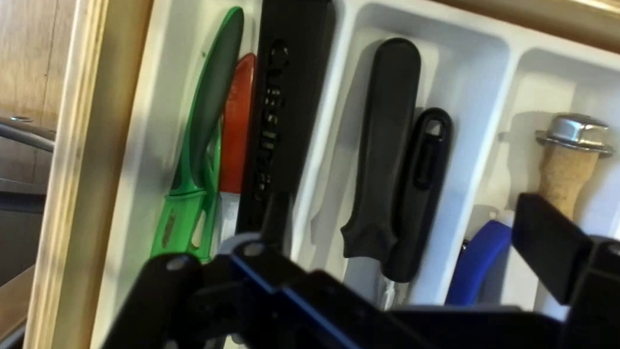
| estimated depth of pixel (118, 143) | 9 in |
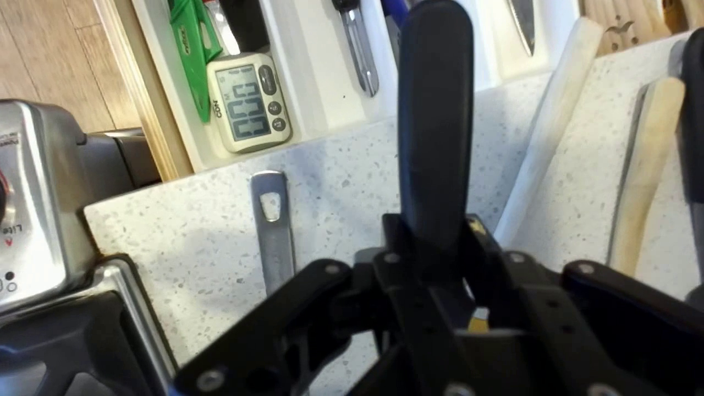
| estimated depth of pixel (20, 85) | 40 in |
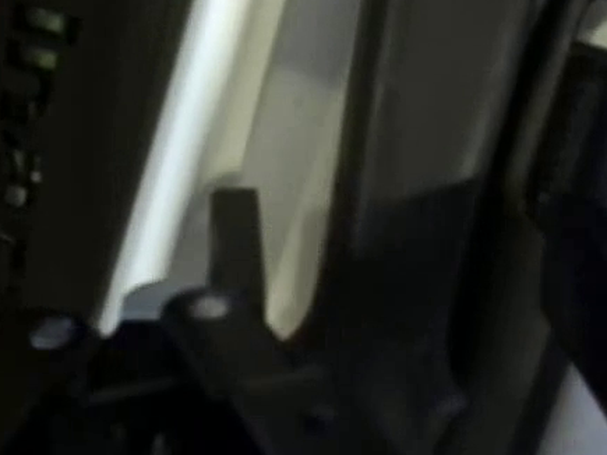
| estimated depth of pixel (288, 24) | 8 in |
